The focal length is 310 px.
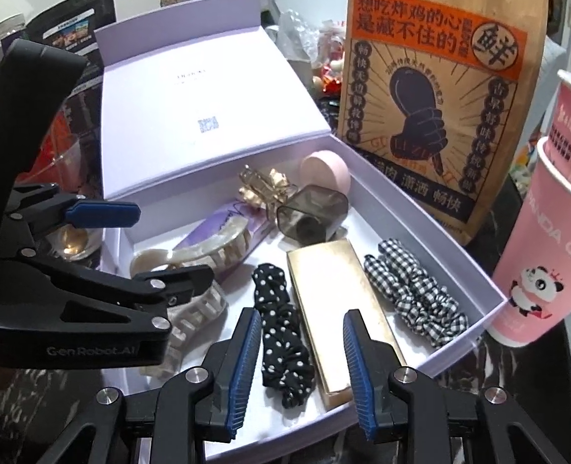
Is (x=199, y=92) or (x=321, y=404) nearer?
(x=321, y=404)

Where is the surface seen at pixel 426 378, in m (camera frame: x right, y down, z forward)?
(0.040, 0.042, 0.073)

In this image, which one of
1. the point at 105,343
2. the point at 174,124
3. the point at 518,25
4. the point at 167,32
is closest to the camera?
the point at 105,343

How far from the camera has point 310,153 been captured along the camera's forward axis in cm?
28.7

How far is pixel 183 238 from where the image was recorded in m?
0.248

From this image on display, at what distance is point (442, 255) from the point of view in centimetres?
18.4

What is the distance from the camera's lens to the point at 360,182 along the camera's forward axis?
256mm

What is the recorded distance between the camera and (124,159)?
0.824 ft

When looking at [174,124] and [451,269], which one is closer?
[451,269]

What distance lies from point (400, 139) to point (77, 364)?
0.847ft

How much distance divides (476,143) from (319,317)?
6.54 inches

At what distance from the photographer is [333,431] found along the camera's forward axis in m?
0.140

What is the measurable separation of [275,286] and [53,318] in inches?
5.46

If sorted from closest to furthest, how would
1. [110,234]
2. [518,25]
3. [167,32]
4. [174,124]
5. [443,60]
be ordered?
[518,25] < [443,60] < [110,234] < [174,124] < [167,32]

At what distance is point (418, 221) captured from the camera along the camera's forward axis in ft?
0.657

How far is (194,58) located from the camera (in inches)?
12.25

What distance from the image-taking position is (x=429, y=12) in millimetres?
155

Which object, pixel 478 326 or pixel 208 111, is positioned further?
pixel 208 111

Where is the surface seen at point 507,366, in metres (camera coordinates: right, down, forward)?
(0.155, 0.095, 0.158)

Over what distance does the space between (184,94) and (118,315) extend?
0.255 metres

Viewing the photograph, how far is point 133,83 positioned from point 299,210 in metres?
0.250

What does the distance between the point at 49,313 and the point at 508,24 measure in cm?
27.6

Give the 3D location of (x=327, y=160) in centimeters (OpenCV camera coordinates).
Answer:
(3.5, -6.1, 25.5)
